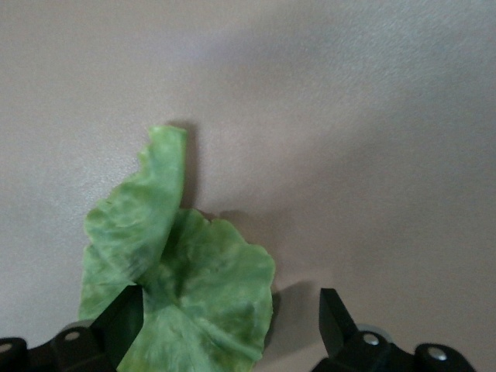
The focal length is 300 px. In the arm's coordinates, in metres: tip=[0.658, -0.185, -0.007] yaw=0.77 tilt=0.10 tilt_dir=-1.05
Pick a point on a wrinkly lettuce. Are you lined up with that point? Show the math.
Wrinkly lettuce: pixel (205, 279)
Where the gripper would land: (231, 302)
Offset right in the image ~ -0.012 m
Offset up in the image ~ 0.020 m
Image right, in the arm's axes = (cos(yaw), sin(yaw)) = (cos(0.77), sin(0.77)) = (0.718, 0.696)
Image up, in the arm's axes = (-sin(yaw), cos(yaw)) = (-0.696, 0.718)
Move = offset right * image right + offset up * image up = -0.012 * (0.718, 0.696) + 0.020 * (-0.696, 0.718) = (-0.023, 0.006) m
Target = tip + move = (0.658, -0.185) + (-0.023, 0.006) = (0.635, -0.179) m
Distance to move = sqrt((-0.023)**2 + 0.006**2) = 0.024 m
Lined up (within 0.02 m)? 0.024 >= 0.02, so no
